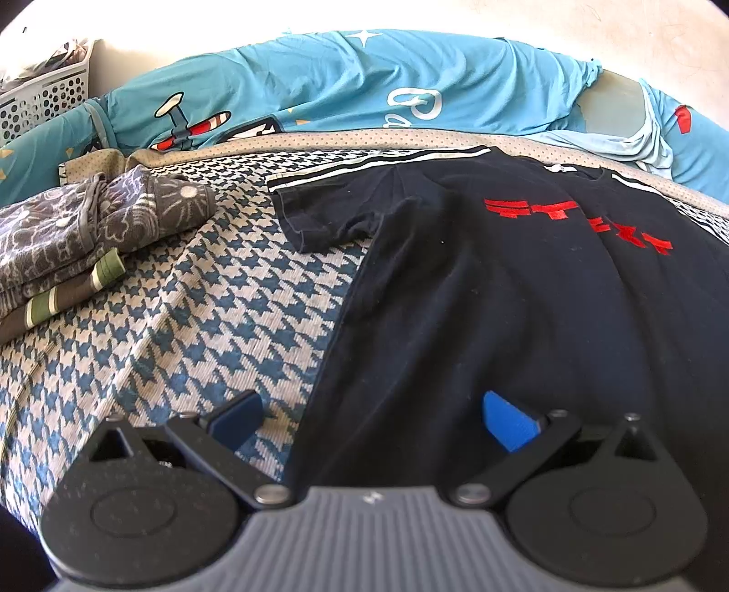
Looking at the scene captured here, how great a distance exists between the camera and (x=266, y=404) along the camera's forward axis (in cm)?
15.1

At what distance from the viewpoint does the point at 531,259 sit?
0.22 meters

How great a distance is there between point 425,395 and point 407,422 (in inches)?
0.64

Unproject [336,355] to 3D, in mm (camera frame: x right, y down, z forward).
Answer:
(-18, 21, 166)

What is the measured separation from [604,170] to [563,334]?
1.061ft

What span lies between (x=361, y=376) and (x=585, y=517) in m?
0.12

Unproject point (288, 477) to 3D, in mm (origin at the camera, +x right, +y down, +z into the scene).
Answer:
(-33, 65, 122)

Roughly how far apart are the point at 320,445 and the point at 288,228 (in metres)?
0.18

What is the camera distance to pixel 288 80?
1.278ft

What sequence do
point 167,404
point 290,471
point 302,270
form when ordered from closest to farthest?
point 290,471 → point 167,404 → point 302,270

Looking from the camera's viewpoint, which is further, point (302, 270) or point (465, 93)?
point (465, 93)

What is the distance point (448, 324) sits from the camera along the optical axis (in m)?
0.17

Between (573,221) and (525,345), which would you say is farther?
(573,221)

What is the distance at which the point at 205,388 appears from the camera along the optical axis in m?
0.15

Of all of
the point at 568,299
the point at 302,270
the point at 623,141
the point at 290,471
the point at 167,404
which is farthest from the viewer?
the point at 623,141

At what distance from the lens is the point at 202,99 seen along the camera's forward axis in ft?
1.34

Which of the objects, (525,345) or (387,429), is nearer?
(387,429)

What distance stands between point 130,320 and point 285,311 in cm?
11.6

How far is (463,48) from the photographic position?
13.65 inches

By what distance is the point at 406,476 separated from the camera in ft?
0.39

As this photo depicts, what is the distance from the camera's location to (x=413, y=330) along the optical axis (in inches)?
6.86

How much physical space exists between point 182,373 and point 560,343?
8.01 inches

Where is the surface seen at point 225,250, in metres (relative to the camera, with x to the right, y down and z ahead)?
(-0.116, -0.050, 0.249)
